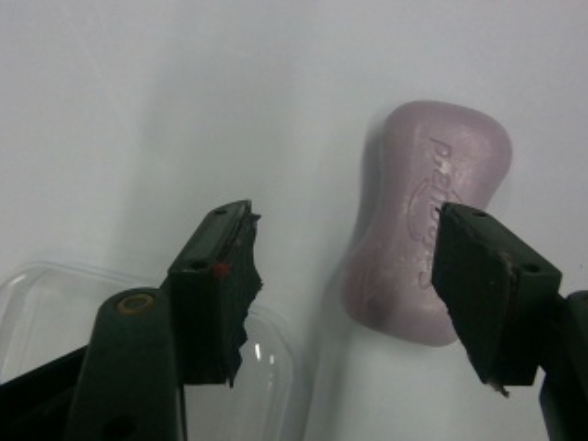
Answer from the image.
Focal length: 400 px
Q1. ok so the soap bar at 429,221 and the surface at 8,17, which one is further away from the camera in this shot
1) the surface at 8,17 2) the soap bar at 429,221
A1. 1) the surface at 8,17

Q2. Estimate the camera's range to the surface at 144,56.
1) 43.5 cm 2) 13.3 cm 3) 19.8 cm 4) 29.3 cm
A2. 3) 19.8 cm

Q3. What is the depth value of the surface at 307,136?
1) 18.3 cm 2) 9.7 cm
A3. 1) 18.3 cm

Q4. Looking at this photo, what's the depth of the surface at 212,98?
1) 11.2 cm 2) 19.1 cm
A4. 2) 19.1 cm

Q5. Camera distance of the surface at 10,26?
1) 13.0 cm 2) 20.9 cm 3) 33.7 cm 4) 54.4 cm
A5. 2) 20.9 cm

